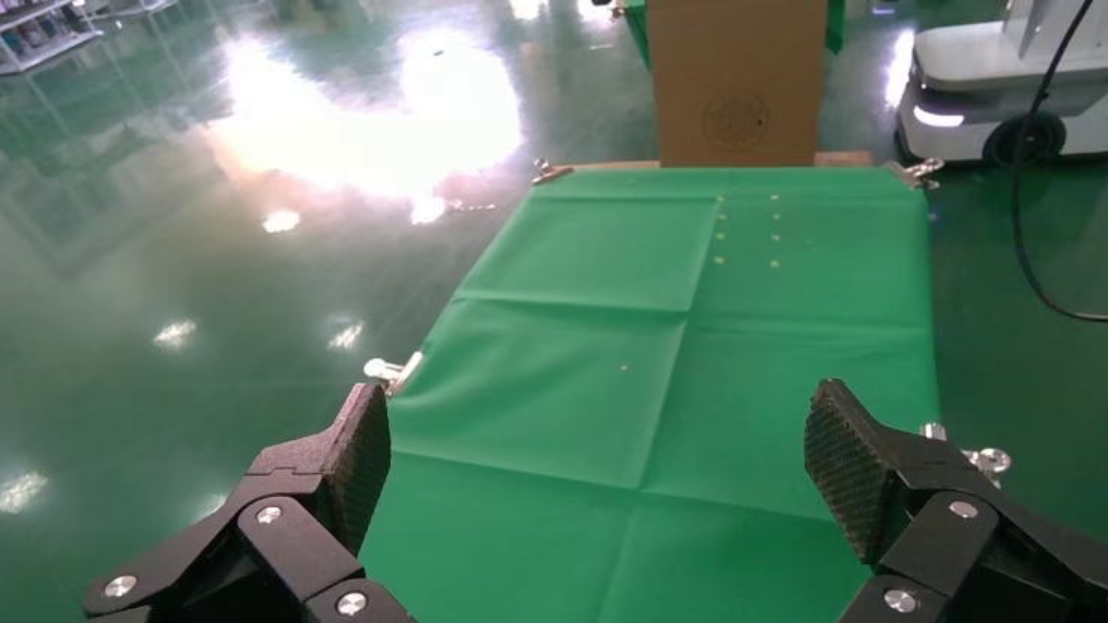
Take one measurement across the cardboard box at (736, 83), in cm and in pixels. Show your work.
Real size ≈ 36.0 cm
Opposite edges: (655, 83), (821, 83)
Apparent size = 821 − 655 = 166 px
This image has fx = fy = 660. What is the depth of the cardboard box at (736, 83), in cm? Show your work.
Depth = focal length × real size ÷ apparent size = 660 × 36.0 ÷ 166 = 143.1 cm
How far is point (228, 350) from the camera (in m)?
1.954
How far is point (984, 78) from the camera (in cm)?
176.5
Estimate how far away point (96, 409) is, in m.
1.832
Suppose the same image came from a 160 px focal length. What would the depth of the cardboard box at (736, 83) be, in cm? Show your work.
Depth = focal length × real size ÷ apparent size = 160 × 36.0 ÷ 166 = 34.7 cm
